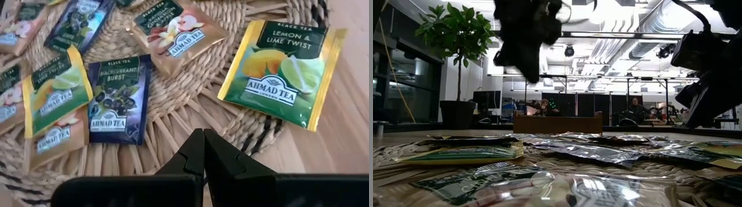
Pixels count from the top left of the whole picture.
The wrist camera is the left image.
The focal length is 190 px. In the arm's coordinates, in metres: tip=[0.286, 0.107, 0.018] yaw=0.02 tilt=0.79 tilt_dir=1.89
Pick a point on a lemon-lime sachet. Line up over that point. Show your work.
Lemon-lime sachet: pixel (283, 72)
Spot straight below the gripper: (210, 142)
Offset right in the picture ≈ 0.053 m
Offset up in the picture ≈ 0.045 m
Picture right, in the arm's axes = (cos(yaw), sin(yaw)) = (cos(0.02), sin(0.02)) = (1.000, 0.020)
Picture up, in the arm's axes = (-sin(yaw), cos(yaw)) = (-0.020, 1.000)
Move = offset right · picture right + offset up · picture up = 0.053 · (1.000, 0.020) + 0.045 · (-0.020, 1.000) = (0.052, 0.046) m
Target = tip + move = (0.286, 0.107) + (0.052, 0.046) = (0.338, 0.153) m
Length of the move = √(0.052² + 0.046²) = 0.069 m
Lined up already (within 0.02 m)? 0.069 ≥ 0.02, so no
